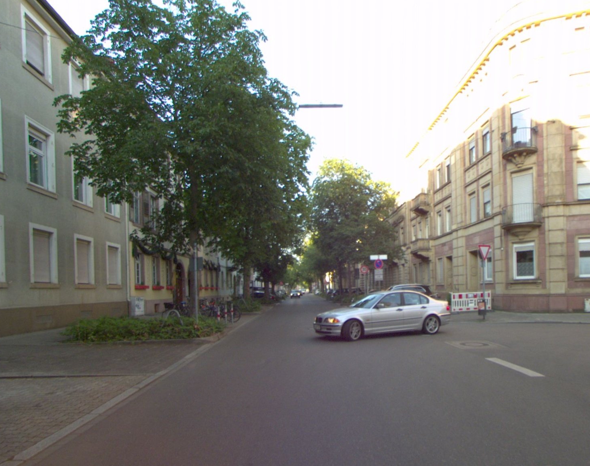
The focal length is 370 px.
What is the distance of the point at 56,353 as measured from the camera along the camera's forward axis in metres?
10.2

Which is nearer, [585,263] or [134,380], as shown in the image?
[134,380]

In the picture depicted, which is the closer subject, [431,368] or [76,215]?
[431,368]

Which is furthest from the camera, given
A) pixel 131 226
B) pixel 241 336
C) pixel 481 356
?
pixel 131 226

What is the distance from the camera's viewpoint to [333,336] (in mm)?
9795

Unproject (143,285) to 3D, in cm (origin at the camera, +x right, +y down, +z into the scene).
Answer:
(-863, 318, 2236)

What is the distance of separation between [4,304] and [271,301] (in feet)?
84.5

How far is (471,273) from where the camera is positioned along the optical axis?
71.0 feet

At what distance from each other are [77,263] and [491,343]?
16.6 m

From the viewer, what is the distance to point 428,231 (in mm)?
29556

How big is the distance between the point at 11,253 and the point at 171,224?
4891 mm

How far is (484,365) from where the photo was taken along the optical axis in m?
6.70

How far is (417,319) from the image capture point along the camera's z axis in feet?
34.0

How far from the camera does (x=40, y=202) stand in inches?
582

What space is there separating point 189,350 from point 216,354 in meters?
1.12

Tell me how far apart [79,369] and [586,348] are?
12.0 m

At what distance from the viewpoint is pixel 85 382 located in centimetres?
710

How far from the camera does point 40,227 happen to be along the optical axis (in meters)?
14.7

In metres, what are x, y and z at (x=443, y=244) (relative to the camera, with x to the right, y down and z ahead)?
(11.03, 0.84, 26.02)

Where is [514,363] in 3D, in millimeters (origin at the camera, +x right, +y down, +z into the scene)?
(4487, 2635, 6683)

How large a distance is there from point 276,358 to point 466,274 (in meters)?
17.7

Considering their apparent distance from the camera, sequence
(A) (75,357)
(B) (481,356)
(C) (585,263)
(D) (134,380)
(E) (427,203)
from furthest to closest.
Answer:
(E) (427,203) → (C) (585,263) → (A) (75,357) → (B) (481,356) → (D) (134,380)

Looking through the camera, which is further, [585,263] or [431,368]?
[585,263]
